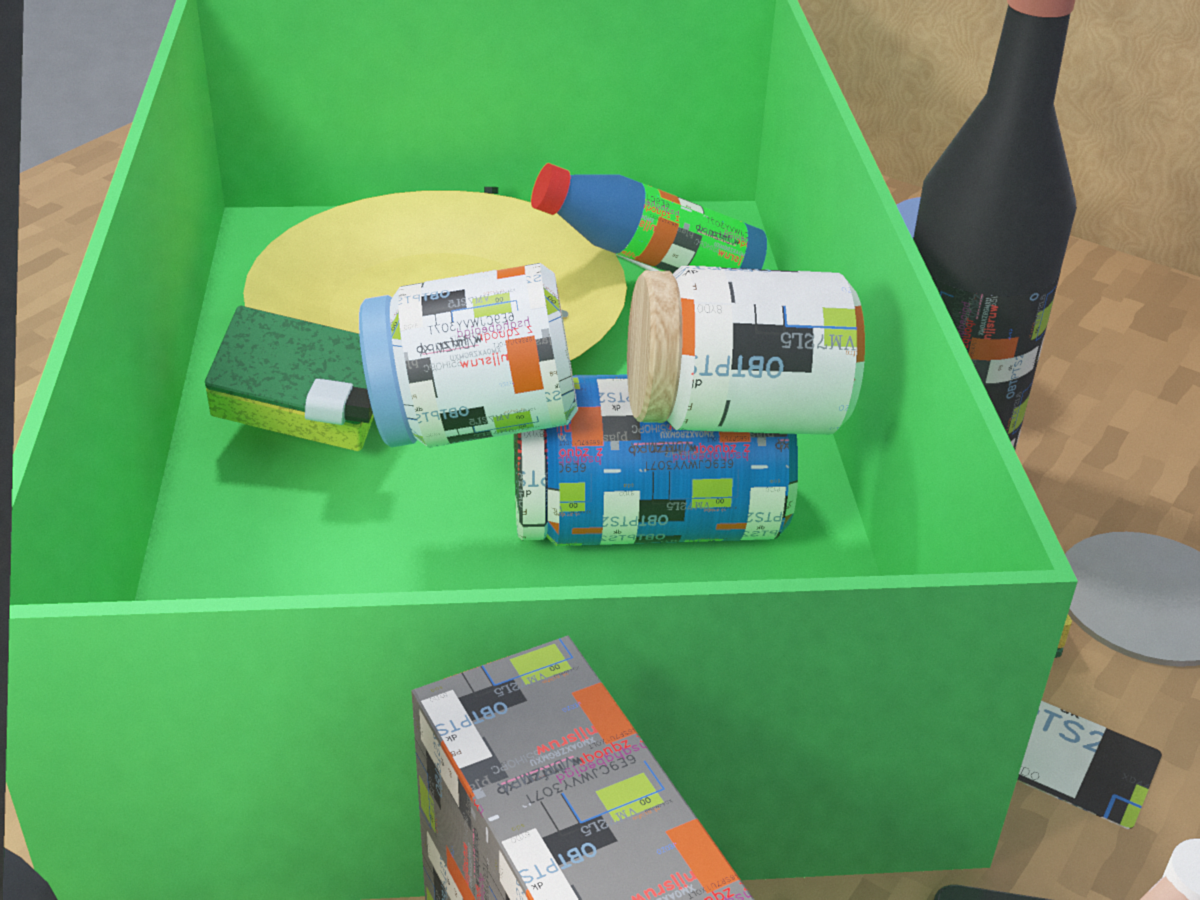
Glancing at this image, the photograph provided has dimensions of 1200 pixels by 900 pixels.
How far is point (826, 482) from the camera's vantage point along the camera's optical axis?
2.835 feet

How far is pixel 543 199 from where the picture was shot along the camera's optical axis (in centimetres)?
94.3

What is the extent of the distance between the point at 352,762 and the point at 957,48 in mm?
732

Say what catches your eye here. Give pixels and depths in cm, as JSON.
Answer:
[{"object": "card", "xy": [1088, 765], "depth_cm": 70.7}]

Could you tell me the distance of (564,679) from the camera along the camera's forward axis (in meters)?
0.52

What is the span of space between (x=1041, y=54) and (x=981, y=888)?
37.4cm

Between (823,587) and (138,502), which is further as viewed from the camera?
(138,502)

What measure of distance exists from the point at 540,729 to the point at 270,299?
1.739ft

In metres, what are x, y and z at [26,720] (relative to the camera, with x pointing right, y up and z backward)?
(-0.210, -0.099, -0.556)

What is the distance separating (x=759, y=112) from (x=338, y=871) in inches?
25.75

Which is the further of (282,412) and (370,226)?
(370,226)

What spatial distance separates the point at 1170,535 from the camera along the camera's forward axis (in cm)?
84.1

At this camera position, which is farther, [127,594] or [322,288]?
[322,288]

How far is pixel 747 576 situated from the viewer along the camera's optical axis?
2.623 feet

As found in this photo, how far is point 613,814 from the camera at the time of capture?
1.550 feet

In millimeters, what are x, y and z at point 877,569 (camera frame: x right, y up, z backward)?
(148, -64, -807)

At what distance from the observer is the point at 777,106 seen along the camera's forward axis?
103.5 centimetres

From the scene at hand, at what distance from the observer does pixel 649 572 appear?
800 mm
